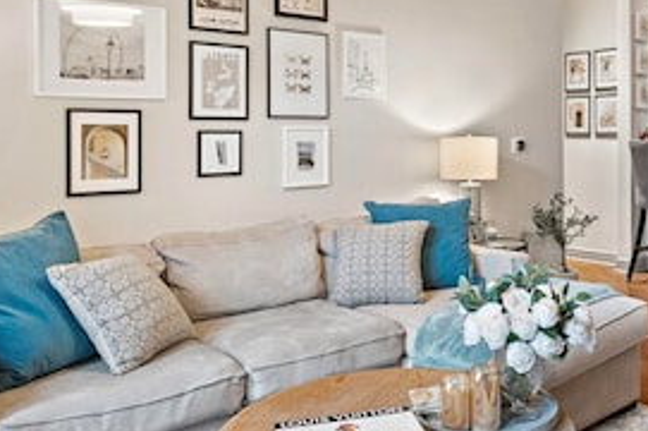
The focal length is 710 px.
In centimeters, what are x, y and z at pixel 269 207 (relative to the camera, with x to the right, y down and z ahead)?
(-25, -6, 375)

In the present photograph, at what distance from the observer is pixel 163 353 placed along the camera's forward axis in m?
2.64

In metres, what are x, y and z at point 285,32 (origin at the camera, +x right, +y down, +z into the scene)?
(-0.18, -0.95, 3.69)

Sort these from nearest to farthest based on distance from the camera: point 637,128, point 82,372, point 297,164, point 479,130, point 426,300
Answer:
point 82,372 < point 426,300 < point 297,164 < point 479,130 < point 637,128

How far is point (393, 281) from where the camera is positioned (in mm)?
3206

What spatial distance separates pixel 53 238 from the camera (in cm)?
281

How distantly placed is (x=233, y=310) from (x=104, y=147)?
0.90 m

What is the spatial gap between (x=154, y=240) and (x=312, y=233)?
0.68 m

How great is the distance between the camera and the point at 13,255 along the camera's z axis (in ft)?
8.61

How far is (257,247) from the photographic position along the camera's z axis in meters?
3.26

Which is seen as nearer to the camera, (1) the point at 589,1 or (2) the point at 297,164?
(2) the point at 297,164

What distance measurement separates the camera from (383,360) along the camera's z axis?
2.78m

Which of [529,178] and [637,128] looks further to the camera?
[637,128]

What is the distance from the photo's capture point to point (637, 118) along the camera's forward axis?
5.80 metres

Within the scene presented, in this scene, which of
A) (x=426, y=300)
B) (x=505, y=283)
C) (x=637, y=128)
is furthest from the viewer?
(x=637, y=128)

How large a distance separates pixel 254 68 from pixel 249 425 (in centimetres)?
212

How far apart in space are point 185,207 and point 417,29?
1.72 meters

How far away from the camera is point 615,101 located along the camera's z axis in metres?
5.89

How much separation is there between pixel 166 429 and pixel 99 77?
1.57 meters

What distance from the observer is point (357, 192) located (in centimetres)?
404

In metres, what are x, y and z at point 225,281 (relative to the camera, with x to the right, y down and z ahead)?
(-0.38, 0.26, 3.13)

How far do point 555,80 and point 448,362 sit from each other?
3.17m

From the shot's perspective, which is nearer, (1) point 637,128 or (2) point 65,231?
(2) point 65,231
